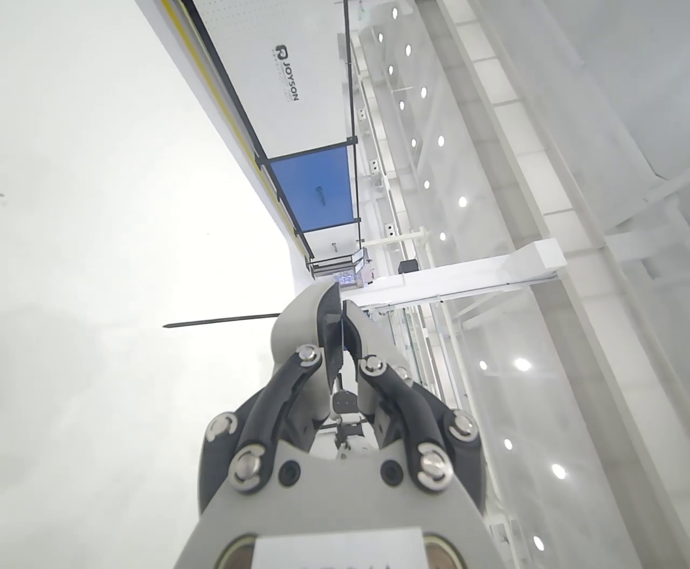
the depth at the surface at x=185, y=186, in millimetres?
It's roughly 294 millimetres from the lens.
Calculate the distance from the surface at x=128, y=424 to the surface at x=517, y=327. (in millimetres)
Looks like 4118 millimetres.
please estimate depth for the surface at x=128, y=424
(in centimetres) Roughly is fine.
About 18 centimetres from the camera.
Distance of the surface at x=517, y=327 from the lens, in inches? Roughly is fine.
132 inches, roughly.
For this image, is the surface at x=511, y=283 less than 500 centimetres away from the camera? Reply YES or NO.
YES
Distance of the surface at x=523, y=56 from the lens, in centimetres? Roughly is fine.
288 centimetres, roughly.
